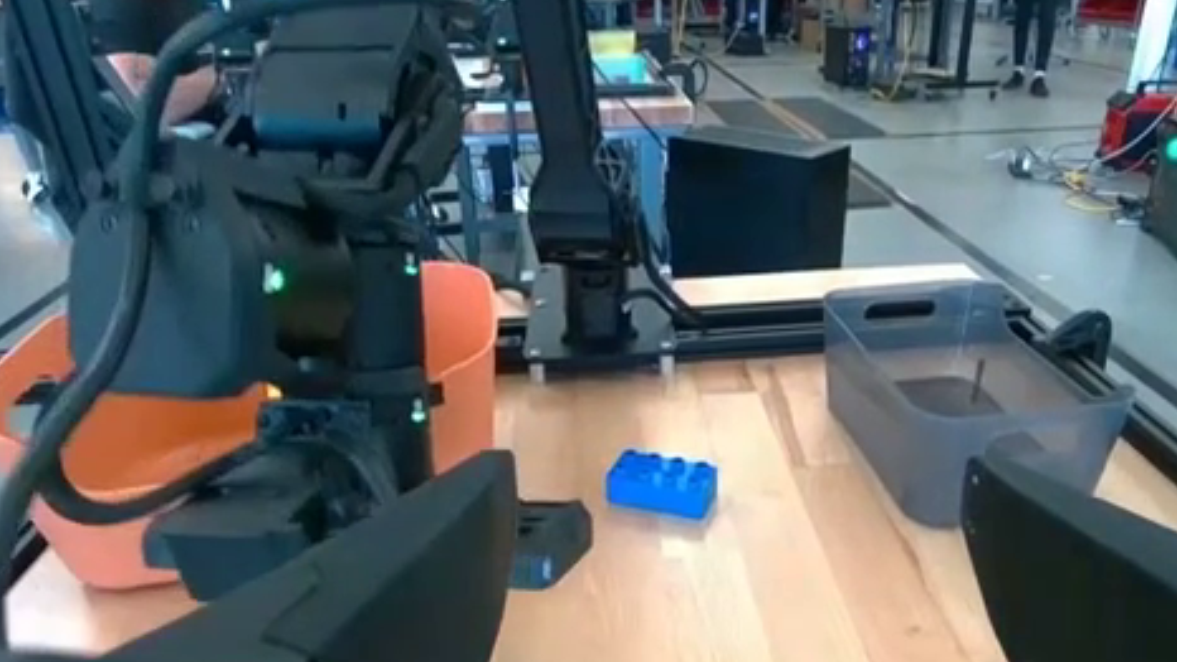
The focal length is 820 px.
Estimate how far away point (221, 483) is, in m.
0.280
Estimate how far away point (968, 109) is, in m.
5.137
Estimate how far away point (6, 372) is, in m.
0.447
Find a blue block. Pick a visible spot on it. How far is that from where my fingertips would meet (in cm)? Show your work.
Where the fingertips would meet: pixel (737, 499), depth ≈ 10.9 cm
Blue block: pixel (665, 483), depth ≈ 50.4 cm
Forward = object depth - fingertip depth = 50.4 - 10.9 = 39.5 cm
Right of the fingertips ≈ -0.6 cm
Down from the fingertips ≈ 5.7 cm
Distance = √(forward² + right² + down²) = √(39.5² + (-0.6)² + 5.7²) = 39.9 cm
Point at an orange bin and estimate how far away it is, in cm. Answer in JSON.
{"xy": [147, 438], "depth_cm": 54.4}
